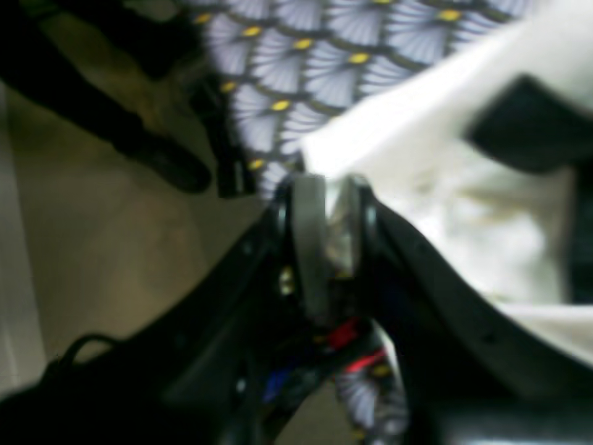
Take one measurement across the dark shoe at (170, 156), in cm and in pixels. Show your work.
Physical size ≈ 10.2 cm
Edges: (159, 175), (178, 145)
Size in pixels = √((178 - 159)² + (175 - 145)²) = 36 px
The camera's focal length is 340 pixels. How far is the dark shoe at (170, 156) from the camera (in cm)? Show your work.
Distance from the camera = focal length · physical size / size in pixels = 340 · 10.2 / 36 = 96.3 cm
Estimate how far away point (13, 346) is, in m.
0.97
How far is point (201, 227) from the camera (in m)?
1.00
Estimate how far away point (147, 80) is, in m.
1.10
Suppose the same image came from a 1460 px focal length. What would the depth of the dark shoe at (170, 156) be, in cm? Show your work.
Distance from the camera = focal length · physical size / size in pixels = 1460 · 10.2 / 36 = 413.7 cm
